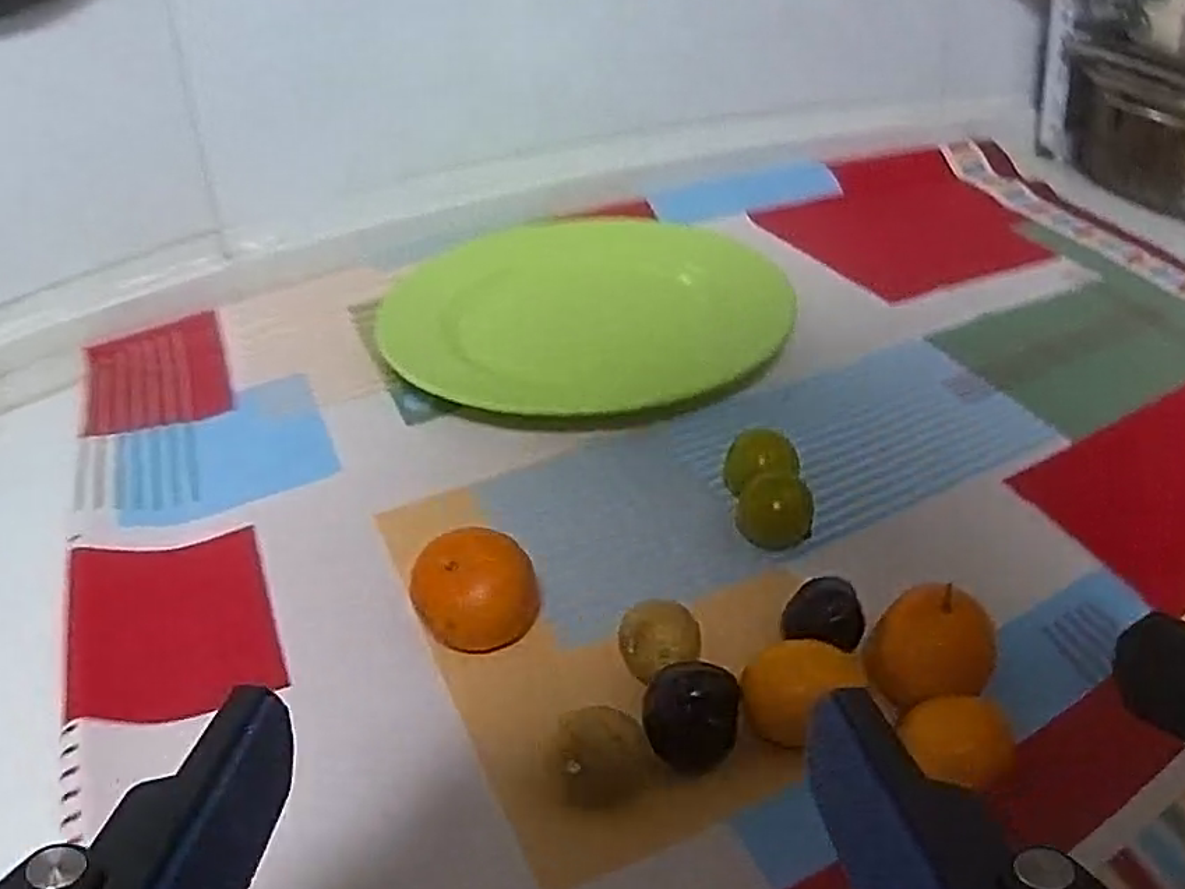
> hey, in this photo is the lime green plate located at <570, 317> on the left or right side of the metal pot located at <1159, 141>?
left
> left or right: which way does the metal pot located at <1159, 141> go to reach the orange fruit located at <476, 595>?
left
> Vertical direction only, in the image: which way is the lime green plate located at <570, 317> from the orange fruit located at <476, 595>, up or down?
up
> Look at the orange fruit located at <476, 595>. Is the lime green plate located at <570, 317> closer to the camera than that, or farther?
farther
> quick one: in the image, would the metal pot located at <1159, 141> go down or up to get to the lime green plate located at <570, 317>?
down
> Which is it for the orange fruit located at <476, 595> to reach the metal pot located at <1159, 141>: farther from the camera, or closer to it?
farther
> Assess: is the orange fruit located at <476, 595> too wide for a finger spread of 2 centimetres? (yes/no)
yes
